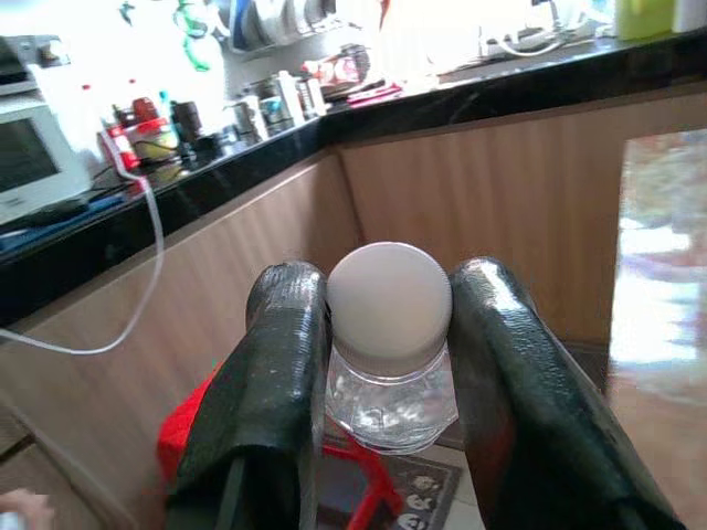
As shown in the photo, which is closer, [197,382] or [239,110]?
[197,382]

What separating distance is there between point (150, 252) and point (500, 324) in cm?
91.5

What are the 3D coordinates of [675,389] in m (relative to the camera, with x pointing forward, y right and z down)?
(0.269, 0.189, 0.076)

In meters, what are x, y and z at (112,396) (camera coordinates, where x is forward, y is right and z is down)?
(0.817, -0.459, 0.246)

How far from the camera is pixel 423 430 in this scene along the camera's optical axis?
0.112 meters

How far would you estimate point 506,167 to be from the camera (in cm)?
115.3

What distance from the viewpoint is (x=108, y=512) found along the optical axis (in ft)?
2.623

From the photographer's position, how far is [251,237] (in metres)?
1.076

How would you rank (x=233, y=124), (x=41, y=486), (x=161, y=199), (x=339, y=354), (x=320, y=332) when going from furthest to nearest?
(x=233, y=124)
(x=161, y=199)
(x=41, y=486)
(x=339, y=354)
(x=320, y=332)

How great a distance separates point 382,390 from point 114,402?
0.878 metres

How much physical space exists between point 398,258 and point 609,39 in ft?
4.371

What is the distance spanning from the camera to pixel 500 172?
1169 mm

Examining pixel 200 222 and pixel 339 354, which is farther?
pixel 200 222

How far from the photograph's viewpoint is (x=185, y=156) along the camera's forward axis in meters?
1.218

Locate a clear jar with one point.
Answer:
[390,351]

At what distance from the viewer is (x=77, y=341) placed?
774mm

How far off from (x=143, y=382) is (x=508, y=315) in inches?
36.80

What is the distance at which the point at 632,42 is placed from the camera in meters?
0.952
